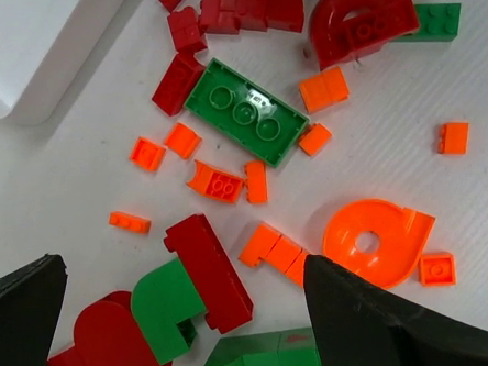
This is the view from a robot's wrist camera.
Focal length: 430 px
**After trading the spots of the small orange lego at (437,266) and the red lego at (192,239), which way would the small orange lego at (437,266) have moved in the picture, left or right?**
left

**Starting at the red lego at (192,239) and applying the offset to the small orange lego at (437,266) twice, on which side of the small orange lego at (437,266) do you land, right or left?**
right

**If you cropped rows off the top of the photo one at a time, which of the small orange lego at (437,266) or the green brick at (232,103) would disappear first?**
the green brick

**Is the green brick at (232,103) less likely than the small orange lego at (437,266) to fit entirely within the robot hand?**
yes

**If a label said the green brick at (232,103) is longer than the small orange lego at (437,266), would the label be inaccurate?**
no

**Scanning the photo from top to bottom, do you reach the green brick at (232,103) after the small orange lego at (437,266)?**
no

